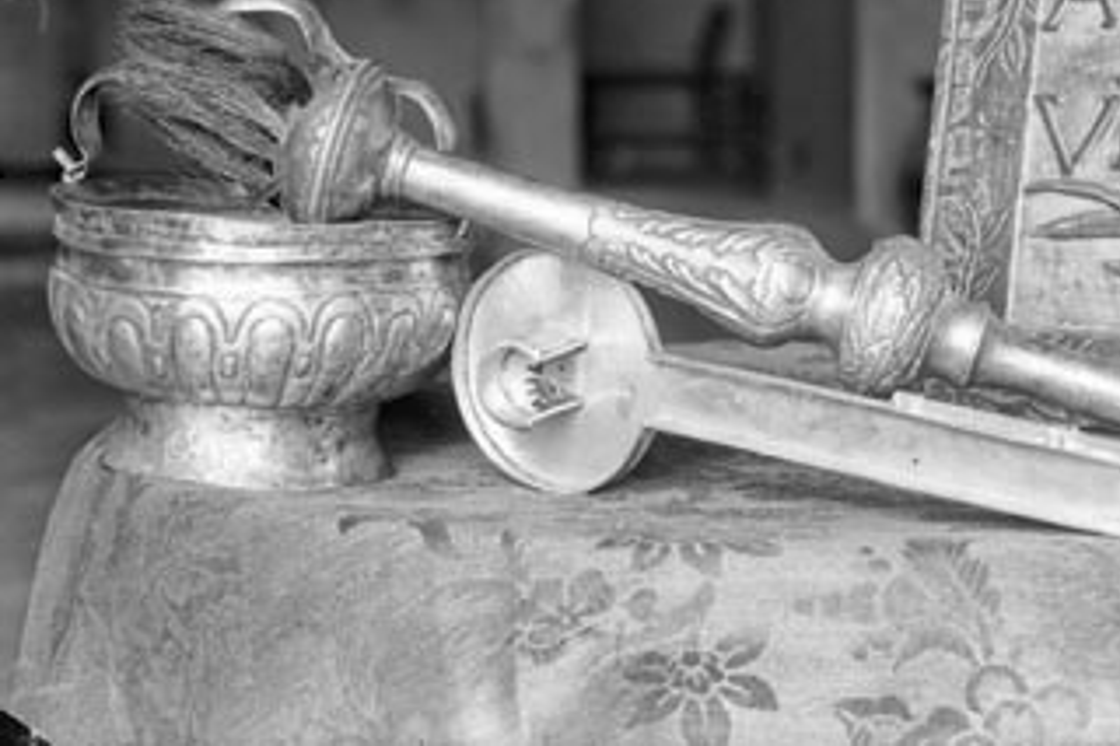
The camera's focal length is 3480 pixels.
From the image, the width of the brush bristles is estimated at 0.06 m.
From where the picture was taken, the engraved mace shaft at x=768, y=274 is about 1.28 m away.
The estimate for the length of the embossed bucket rim is 0.15 m.
